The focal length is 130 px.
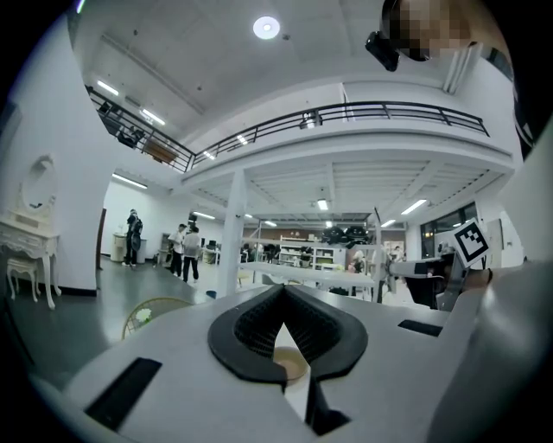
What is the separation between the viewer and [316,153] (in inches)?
65.33

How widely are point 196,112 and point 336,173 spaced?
573.7 centimetres

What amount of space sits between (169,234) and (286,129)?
15.639ft

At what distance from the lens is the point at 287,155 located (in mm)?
1854

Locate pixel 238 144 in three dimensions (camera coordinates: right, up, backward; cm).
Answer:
(-102.3, 186.6, -287.5)

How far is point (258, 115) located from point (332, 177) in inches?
166.06

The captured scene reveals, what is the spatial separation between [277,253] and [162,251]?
15.484ft

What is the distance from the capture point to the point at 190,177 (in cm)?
309.5

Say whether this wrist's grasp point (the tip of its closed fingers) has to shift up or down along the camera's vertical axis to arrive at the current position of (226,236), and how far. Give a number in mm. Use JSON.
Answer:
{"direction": "down", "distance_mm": 201}

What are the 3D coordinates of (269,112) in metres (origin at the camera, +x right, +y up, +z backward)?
(-0.431, 4.108, -4.140)

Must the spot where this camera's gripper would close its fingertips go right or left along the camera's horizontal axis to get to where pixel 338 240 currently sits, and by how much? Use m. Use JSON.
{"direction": "right", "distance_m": 0.666}

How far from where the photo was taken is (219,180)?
2.685 metres

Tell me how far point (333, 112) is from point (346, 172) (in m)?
1.189

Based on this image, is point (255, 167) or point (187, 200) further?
point (187, 200)

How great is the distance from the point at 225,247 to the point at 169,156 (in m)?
3.410

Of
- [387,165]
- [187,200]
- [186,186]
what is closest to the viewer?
[387,165]

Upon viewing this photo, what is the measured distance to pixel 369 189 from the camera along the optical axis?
9.019 feet

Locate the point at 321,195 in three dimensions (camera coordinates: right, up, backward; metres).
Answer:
(1.153, 0.686, -3.508)

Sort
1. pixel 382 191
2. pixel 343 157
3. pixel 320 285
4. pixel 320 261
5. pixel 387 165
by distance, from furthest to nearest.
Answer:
1. pixel 320 261
2. pixel 320 285
3. pixel 382 191
4. pixel 387 165
5. pixel 343 157

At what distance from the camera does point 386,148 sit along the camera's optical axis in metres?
1.269

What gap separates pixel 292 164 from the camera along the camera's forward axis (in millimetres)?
1962

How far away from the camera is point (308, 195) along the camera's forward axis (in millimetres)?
3625

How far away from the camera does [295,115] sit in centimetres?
222.9

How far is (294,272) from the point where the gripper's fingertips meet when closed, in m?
1.866

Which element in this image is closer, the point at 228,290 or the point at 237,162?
the point at 228,290

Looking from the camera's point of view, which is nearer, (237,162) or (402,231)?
(237,162)

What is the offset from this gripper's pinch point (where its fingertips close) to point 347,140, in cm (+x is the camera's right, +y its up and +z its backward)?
(91.0, 114.6, -139.4)
